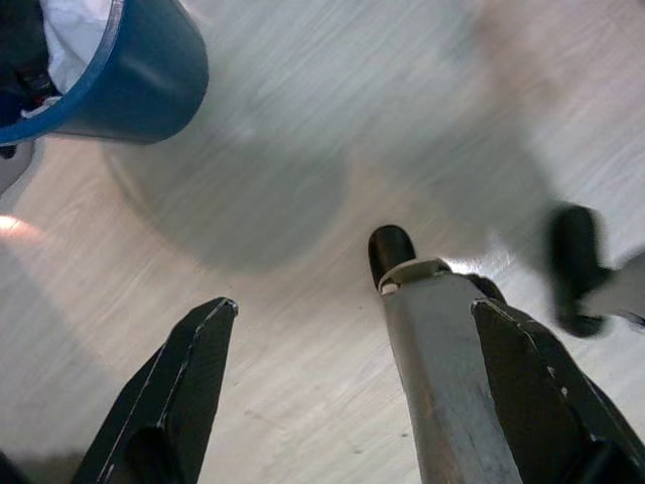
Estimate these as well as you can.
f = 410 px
Query: Distance of the spot at [339, 335] from the lens? Reply in plain English.
Result: From the viewpoint of this photo, the spot at [339, 335] is 64.0 centimeters away.
Query: Say the depth of the spot at [173, 286]. Reply in plain English.
Result: The z-distance from the camera to the spot at [173, 286] is 65.4 centimeters.
Query: The spot at [301, 240] is how far from the camera? Reply in plain English.
Result: Measured from the camera, the spot at [301, 240] is 61.7 centimeters away.
